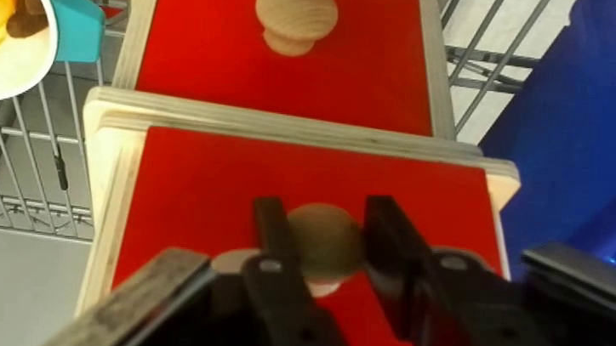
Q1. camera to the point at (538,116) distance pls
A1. The depth of the point at (538,116) is 0.320 meters.

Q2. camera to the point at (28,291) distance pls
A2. The depth of the point at (28,291) is 1.040 meters.

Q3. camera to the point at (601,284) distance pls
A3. The depth of the point at (601,284) is 0.125 meters.

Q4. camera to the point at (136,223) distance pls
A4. The depth of the point at (136,223) is 0.180 meters.

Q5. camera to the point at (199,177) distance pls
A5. The depth of the point at (199,177) is 0.193 meters.

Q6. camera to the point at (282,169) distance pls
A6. The depth of the point at (282,169) is 0.200 meters.

